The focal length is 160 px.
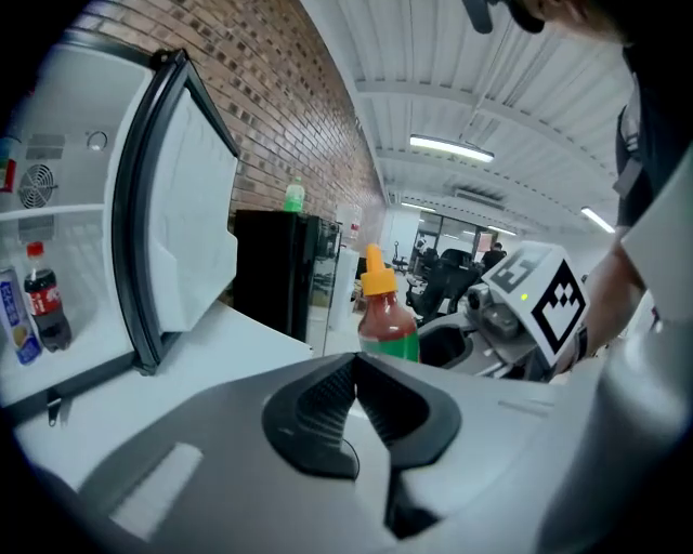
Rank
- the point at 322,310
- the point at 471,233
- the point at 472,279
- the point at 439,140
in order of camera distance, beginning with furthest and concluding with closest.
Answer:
the point at 471,233
the point at 439,140
the point at 472,279
the point at 322,310

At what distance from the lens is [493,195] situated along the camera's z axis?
3069 millimetres

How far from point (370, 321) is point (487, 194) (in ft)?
16.351

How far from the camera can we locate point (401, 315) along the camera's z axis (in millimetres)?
126

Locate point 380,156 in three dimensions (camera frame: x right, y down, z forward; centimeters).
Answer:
(60.9, -239.3, 286.5)

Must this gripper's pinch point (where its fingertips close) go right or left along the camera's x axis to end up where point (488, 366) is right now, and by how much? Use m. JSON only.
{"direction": "right", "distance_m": 0.094}

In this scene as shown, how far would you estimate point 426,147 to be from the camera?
2392mm

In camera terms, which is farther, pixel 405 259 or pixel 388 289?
pixel 405 259

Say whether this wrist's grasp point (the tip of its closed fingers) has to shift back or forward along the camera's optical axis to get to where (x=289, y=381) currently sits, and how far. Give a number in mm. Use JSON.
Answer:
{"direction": "back", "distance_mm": 44}

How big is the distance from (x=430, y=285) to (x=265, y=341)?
5.040 ft

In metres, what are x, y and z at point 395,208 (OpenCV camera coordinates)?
(1.300, -1.895, 4.421)

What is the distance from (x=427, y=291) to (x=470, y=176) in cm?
288.0

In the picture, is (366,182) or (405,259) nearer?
(366,182)

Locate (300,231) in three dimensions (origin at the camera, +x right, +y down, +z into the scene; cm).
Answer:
(-18.1, -15.6, 56.6)

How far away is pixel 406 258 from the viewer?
178.60 inches

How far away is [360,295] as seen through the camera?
2114 mm

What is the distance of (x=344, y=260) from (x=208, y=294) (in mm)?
1278

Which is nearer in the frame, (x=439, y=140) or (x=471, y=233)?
(x=439, y=140)

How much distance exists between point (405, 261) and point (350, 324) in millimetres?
3275

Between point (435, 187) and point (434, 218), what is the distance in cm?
86.8

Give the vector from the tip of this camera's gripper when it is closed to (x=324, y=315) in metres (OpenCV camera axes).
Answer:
(-0.154, 0.178, 0.773)

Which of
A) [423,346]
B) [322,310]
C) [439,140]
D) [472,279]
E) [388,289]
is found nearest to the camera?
[388,289]

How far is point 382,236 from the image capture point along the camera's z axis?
182.67 inches

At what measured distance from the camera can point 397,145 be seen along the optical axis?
2.556 meters

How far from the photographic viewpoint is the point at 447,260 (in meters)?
1.319

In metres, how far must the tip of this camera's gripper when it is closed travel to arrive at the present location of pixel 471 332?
0.115

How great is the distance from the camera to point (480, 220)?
156.46 inches
